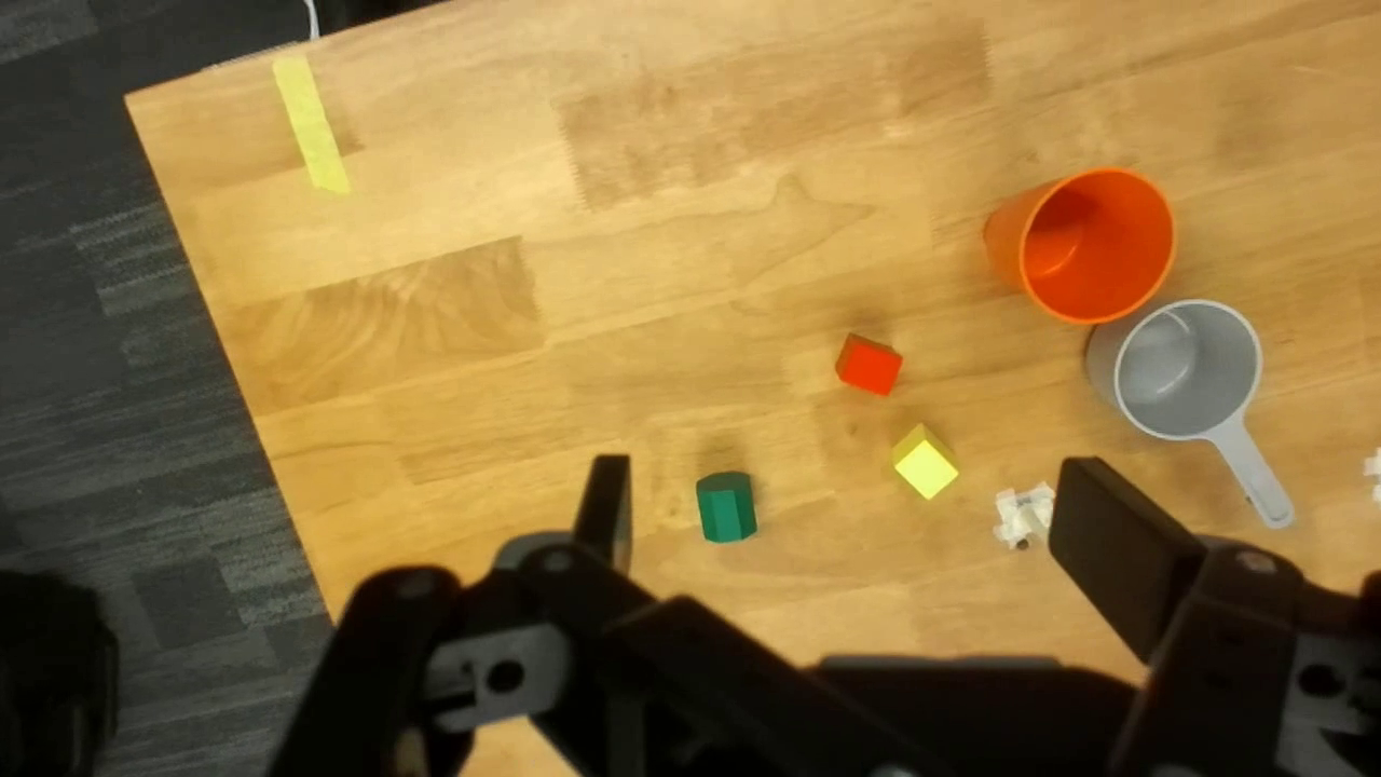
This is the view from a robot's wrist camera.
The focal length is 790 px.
Which half, top or bottom, does the yellow block at (923, 460) occupy after the frame is given a three-quarter turn clockwise?

Top.

Scanning sideways across the image, starting from which edge, right or left, would the gray measuring cup turn up sooner?

Right.

Is the gray measuring cup farther from the right or left edge of the photo?

Left.

Which of the green block at (721, 489) or the red block at (870, 363) would a wiper moving downward from the image's top border reach sooner?

The red block.

